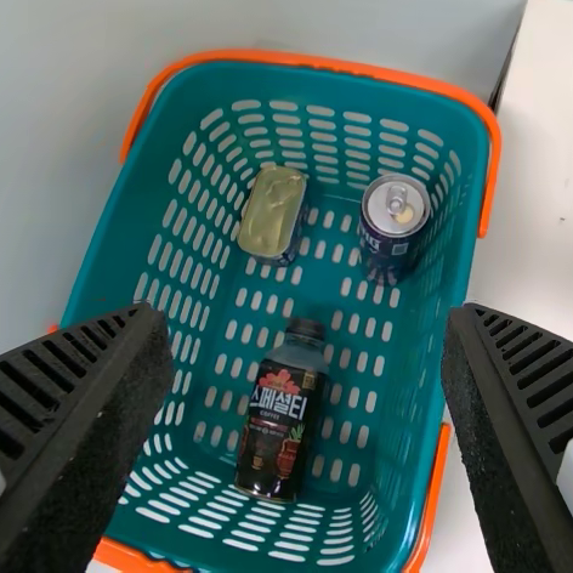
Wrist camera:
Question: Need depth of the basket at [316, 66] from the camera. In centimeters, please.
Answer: around 38 centimeters

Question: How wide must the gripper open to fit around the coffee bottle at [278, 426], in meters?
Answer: around 0.06 meters

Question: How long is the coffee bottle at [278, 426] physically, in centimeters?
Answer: around 16 centimeters

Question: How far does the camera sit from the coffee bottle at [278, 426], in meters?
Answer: around 0.41 meters

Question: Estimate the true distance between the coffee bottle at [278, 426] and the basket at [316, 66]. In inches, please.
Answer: around 12 inches

